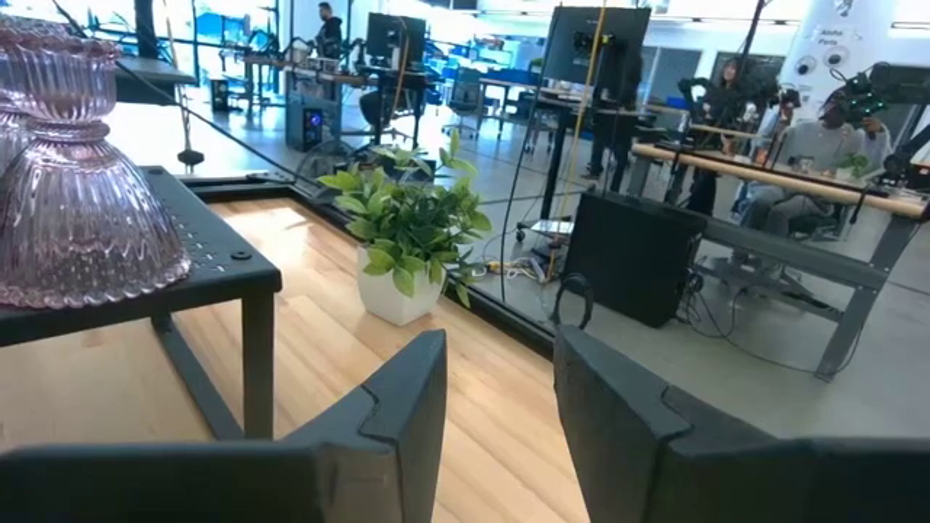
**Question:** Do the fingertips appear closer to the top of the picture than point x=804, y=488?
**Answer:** Yep.

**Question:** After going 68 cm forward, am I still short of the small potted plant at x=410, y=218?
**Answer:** Nope.

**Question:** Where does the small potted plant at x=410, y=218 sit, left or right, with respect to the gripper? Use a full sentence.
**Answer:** With respect to the fingers, the small potted plant at x=410, y=218 is located on the left.

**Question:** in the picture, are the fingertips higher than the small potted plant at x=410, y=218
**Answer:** Nope.

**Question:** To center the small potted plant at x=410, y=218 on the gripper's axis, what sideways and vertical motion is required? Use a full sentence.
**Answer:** The alignment correction needed for the small potted plant at x=410, y=218 in the gripper frame is 5.5 cm left and 5.1 cm down.

